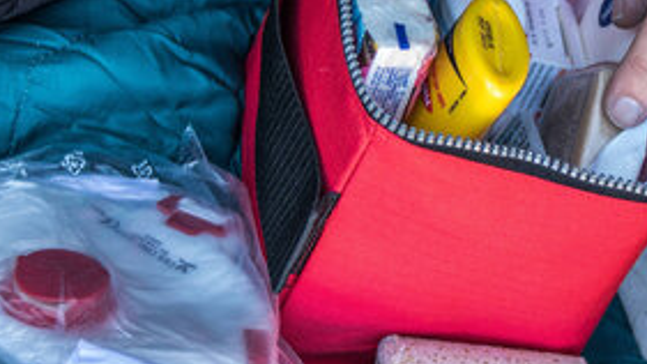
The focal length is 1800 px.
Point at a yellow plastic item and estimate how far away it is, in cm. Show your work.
Location: (475, 72)
Edge pixels: (438, 132), (510, 8)
Span in the image = sqrt((510 - 438)^2 + (132 - 8)^2) = 143 px
Real span: about 5.9 cm
Distance = focal length * real span / span in the image = 1800 * 5.9 / 143 = 74.3 cm
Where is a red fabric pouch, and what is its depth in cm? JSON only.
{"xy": [413, 185], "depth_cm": 73.2}
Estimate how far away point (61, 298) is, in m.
0.721
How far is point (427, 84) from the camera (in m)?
0.764
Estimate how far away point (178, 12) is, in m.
0.898
